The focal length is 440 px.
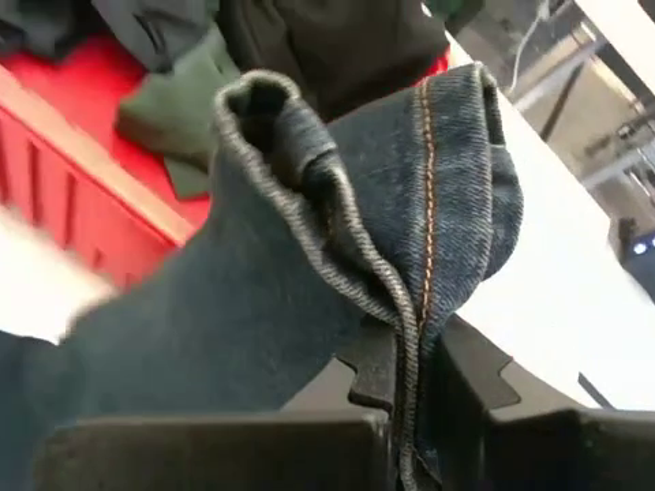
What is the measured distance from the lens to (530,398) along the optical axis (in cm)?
6.0

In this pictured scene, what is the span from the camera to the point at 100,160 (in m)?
0.306

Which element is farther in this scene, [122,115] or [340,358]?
[122,115]

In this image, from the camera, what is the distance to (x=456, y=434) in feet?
0.254

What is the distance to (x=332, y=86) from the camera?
0.584m

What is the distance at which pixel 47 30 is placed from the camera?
0.497 m

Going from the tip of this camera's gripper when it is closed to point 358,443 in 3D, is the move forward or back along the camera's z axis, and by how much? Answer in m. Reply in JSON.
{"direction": "back", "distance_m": 0.072}

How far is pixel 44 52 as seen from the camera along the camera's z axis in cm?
49.8

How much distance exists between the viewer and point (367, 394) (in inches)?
2.50

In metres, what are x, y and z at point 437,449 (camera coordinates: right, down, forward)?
(0.022, 0.041, 0.086)

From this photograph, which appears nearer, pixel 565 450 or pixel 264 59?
pixel 565 450

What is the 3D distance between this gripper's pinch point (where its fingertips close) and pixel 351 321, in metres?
0.013

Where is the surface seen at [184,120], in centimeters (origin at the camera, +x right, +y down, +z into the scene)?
(-15.6, -13.8, 50.0)

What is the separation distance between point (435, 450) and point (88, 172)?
290 millimetres

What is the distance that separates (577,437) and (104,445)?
0.138ft

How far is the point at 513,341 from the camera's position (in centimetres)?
75.3

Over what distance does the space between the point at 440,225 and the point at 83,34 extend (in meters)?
0.592

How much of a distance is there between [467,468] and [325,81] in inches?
22.51

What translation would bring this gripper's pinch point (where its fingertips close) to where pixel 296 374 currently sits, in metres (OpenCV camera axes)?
(-0.028, 0.019, 0.023)

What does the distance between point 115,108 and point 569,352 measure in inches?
34.00

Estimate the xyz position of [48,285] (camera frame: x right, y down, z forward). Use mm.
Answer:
(-266, 39, 442)

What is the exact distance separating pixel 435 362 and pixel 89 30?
0.619m

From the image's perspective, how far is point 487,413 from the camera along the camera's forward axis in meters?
0.061

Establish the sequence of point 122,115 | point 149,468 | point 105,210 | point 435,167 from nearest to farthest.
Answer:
1. point 149,468
2. point 435,167
3. point 105,210
4. point 122,115

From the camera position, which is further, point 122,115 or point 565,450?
point 122,115

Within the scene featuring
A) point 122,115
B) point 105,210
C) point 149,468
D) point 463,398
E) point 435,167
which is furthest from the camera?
point 122,115
